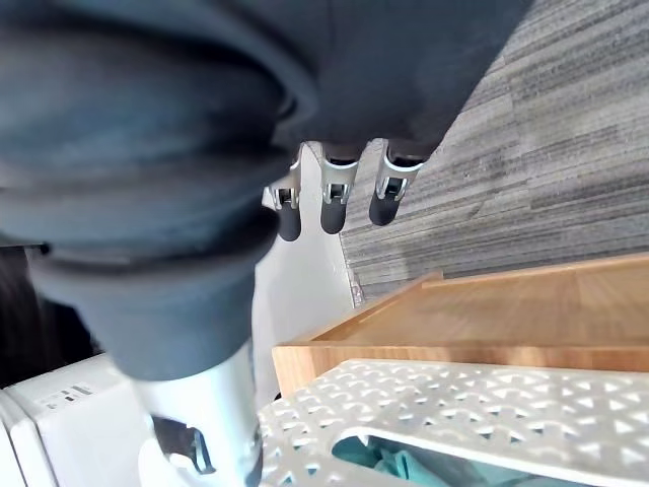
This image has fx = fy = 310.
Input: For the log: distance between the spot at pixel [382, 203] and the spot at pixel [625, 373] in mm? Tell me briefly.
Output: They're about 141 millimeters apart.
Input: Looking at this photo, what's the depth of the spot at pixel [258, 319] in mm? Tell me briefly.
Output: That's 481 millimeters.
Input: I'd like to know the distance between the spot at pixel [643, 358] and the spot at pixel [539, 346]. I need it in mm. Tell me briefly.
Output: 46 millimeters or so.
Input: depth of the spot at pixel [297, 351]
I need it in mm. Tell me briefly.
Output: Somewhere near 275 millimeters.
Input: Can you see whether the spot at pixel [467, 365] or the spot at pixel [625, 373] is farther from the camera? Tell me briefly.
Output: The spot at pixel [467, 365] sits farther back.
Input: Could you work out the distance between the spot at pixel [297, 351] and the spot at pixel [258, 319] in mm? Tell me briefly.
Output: Around 219 millimeters.
